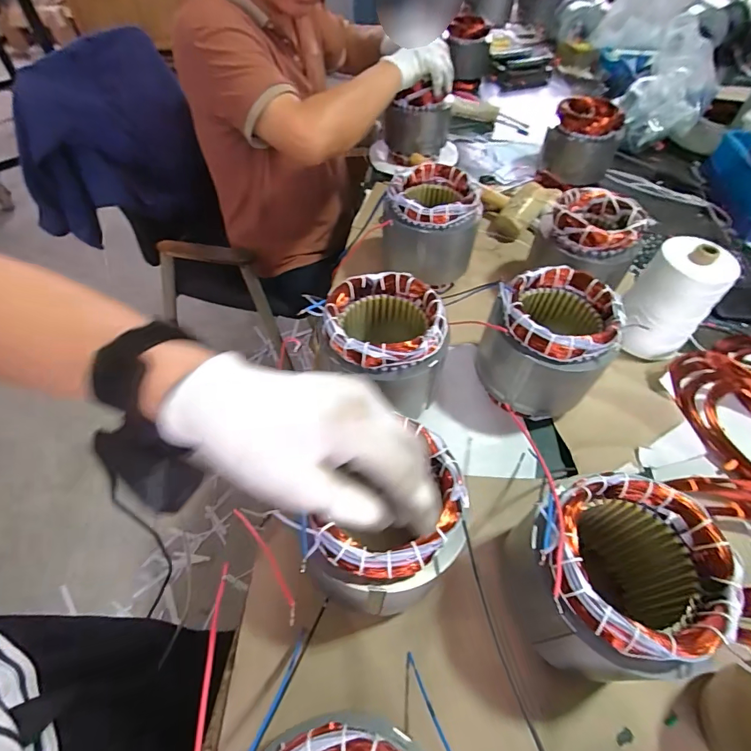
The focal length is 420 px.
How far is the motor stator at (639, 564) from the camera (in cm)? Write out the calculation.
Edges: (503, 570), (744, 571)
True size ≈ 22.0 cm
Apparent size = √((744 - 503)² + (571 - 570)²) = 241 px
Depth = focal length · true size / apparent size = 420 · 22.0 / 241 = 38.3 cm
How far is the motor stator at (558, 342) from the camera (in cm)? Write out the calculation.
Edges: (551, 266), (551, 419)
True size ≈ 20.0 cm
Apparent size = 419 - 266 = 153 px
Depth = focal length · true size / apparent size = 420 · 20.0 / 153 = 54.9 cm
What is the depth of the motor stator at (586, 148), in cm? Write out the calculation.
Edges: (580, 95), (580, 187)
True size ≈ 21.0 cm
Apparent size = 187 - 95 = 92 px
Depth = focal length · true size / apparent size = 420 · 21.0 / 92 = 95.9 cm
